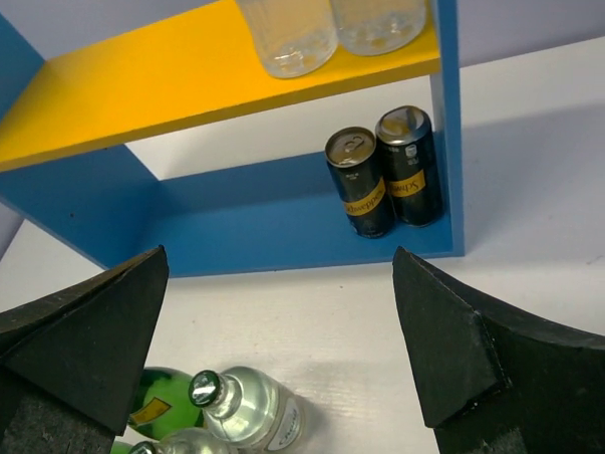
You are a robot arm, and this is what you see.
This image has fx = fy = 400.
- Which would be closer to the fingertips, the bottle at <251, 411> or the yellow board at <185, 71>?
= bottle
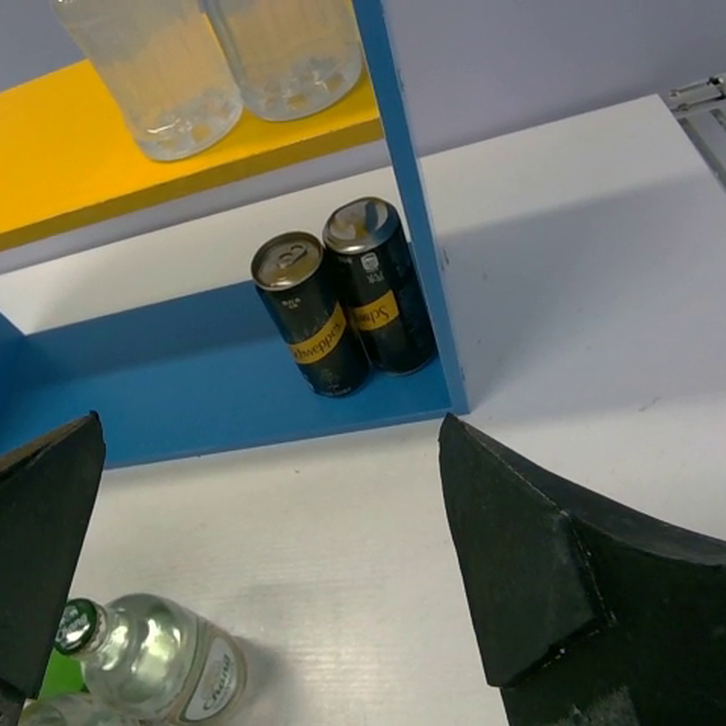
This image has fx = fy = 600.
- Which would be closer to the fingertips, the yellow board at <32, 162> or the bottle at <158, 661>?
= bottle
